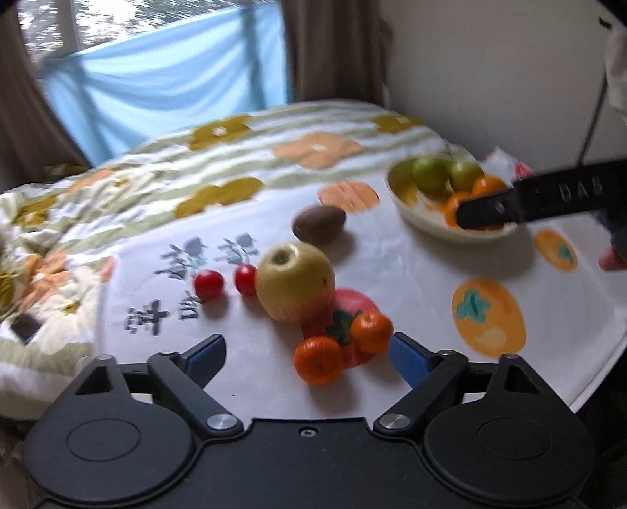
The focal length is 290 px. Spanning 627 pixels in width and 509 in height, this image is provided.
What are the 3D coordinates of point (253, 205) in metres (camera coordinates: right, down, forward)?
(-0.079, -0.094, 0.405)

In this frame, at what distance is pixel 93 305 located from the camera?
0.53 m

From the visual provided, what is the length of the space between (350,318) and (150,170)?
1007 mm

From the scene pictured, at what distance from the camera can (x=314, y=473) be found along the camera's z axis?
0.05 m

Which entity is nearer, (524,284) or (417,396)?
(417,396)

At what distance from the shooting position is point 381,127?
1023 millimetres

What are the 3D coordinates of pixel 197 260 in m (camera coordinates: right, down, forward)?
(-0.134, -0.013, 0.337)

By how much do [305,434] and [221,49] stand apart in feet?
5.51

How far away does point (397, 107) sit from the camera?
1330 mm

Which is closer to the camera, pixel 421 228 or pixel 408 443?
pixel 408 443

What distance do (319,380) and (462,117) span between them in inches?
47.93

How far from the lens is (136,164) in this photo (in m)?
0.97

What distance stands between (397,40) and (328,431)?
1616mm

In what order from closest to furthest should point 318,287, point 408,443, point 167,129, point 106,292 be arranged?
point 408,443 < point 318,287 < point 106,292 < point 167,129

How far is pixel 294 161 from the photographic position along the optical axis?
851mm

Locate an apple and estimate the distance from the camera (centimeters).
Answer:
(295, 286), 23.8 centimeters

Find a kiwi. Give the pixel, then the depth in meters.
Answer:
(319, 223), 0.324 meters

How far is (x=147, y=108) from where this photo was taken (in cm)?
120.7

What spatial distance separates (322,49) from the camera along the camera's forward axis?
1163mm
